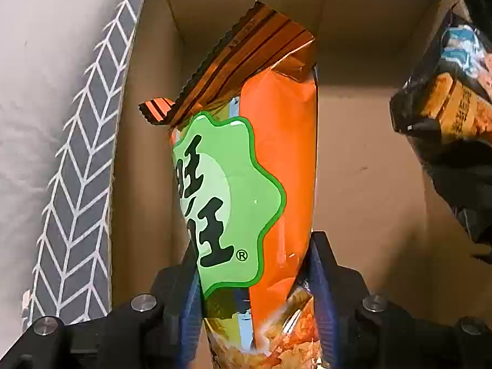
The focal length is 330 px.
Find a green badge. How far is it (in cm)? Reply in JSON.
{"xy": [232, 201], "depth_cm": 9.0}
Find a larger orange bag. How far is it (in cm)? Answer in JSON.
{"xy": [241, 122], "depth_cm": 9.4}
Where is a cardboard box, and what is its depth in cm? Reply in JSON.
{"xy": [374, 19], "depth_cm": 25.4}
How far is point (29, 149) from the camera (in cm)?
55.5
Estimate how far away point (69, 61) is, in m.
0.61
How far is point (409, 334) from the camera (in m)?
0.06
